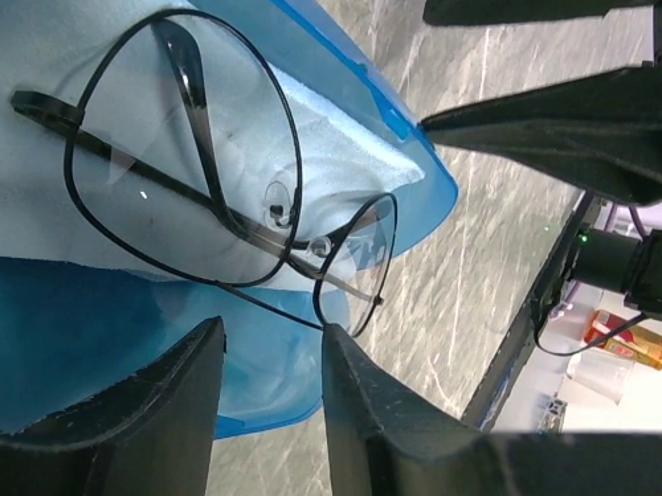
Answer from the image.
depth of pixel [44, 68]	4 in
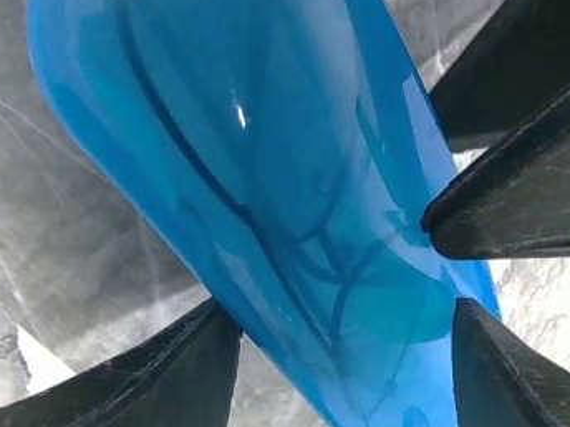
depth of pixel [545, 403]	3 in
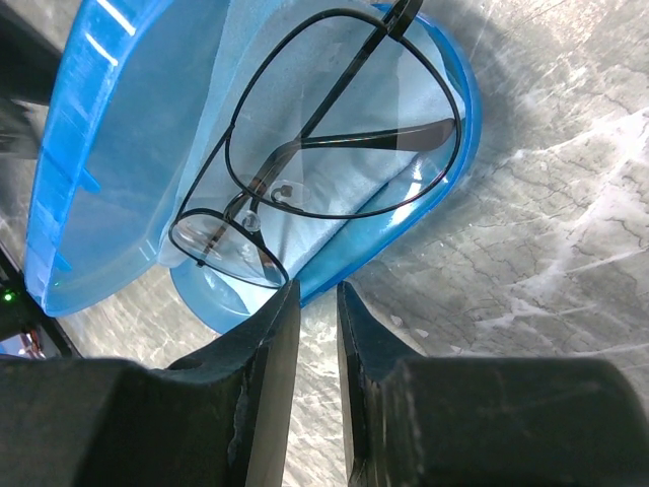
depth of pixel [557, 333]	5 in
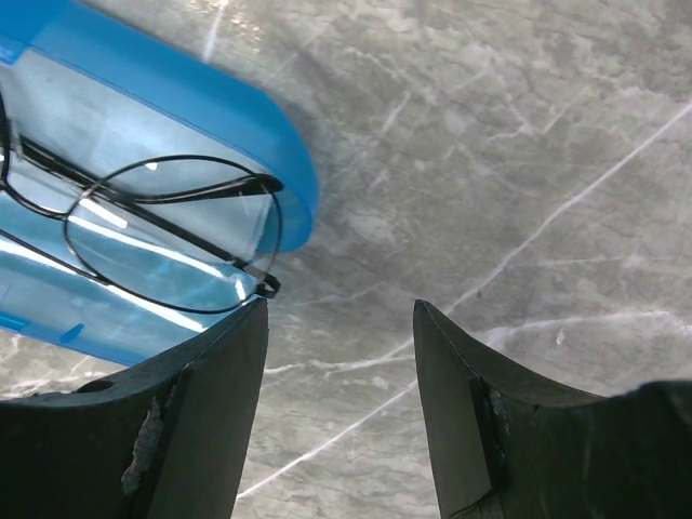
depth of pixel [561, 143]	6 in
